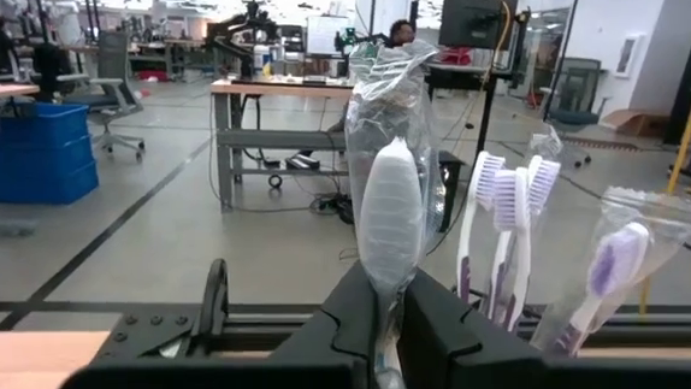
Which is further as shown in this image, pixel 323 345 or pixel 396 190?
pixel 396 190

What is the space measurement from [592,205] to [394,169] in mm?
2543

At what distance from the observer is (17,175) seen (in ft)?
7.20

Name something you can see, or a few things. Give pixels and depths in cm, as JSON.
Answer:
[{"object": "plastic-wrapped toothbrush", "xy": [390, 213], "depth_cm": 8.3}]

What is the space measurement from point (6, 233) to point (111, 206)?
0.48m

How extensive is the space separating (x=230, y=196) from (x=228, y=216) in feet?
0.42

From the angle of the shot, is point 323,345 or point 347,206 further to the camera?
point 347,206

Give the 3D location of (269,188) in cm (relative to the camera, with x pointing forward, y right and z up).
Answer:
(245.5, -48.2, 3.7)

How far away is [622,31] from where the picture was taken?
4.45 m

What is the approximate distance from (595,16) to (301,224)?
4.61 meters

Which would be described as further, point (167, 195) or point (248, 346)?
point (167, 195)

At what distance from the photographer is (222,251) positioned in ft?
6.00

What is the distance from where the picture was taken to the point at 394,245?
0.270 ft

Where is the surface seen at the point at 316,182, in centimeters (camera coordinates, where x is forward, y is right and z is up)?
(252.2, -19.2, 7.7)

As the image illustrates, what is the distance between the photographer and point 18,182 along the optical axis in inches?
86.88

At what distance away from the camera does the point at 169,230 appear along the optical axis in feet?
6.56

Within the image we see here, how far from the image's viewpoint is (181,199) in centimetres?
232.2

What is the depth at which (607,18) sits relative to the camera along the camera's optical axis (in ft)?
14.80
